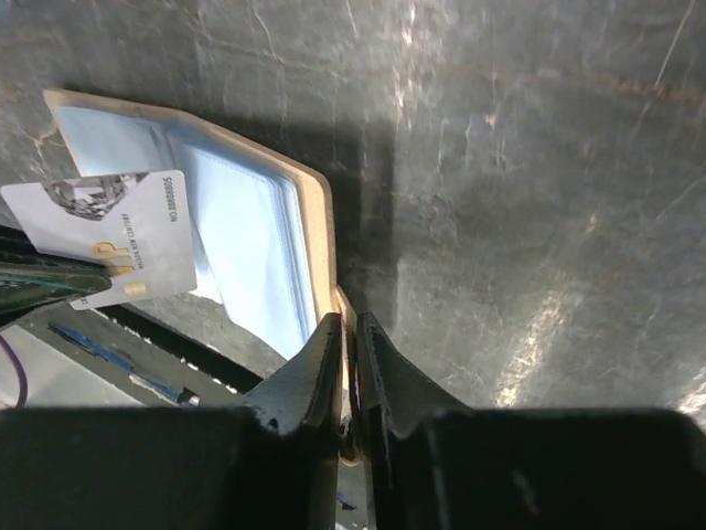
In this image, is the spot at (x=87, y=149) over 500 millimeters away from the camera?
No.
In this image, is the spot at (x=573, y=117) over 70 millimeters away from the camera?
Yes.
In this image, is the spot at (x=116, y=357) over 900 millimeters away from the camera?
No.
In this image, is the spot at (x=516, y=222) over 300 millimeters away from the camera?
No.
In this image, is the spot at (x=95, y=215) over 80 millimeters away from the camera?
Yes.
